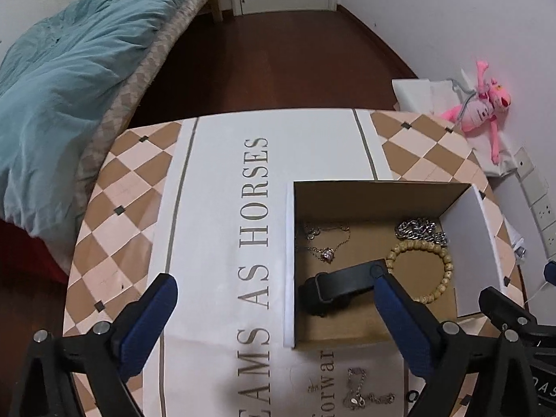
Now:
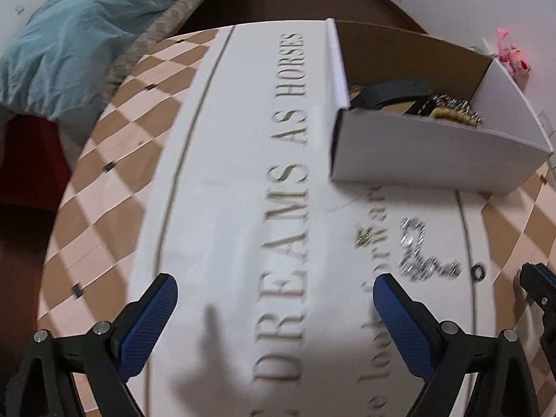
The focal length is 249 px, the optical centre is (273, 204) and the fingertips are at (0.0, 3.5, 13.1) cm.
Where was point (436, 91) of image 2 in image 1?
[403, 219]
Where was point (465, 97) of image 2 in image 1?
[433, 215]
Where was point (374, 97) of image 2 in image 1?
[326, 290]
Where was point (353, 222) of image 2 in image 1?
[306, 374]
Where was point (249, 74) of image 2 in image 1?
[213, 209]
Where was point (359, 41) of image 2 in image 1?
[317, 192]
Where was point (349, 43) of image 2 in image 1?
[309, 198]
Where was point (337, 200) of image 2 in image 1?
[294, 360]
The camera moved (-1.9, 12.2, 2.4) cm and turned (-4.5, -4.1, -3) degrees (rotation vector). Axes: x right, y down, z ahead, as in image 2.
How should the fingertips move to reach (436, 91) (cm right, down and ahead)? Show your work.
Same point in image 1: (403, 219)
Lens distortion: too large to triangulate
Depth by eye ≈ 20.0 cm
Right of the camera ≈ 17.0 cm
Down from the camera ≈ -11.7 cm
Offset = (right, down, depth) - fingertips = (17.0, -11.7, 20.0) - (0.0, 3.5, 13.1) = (17.0, -15.2, 6.9) cm
Between the fingers? no
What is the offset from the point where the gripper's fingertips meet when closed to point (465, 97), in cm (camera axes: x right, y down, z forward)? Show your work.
Same point in image 1: (433, 215)
Lens distortion: too large to triangulate
Depth by eye ≈ 19.2 cm
Right of the camera ≈ 20.8 cm
Down from the camera ≈ -11.6 cm
Offset = (right, down, depth) - fingertips = (20.8, -11.6, 19.2) - (0.0, 3.5, 13.1) = (20.8, -15.1, 6.1) cm
Between the fingers? no
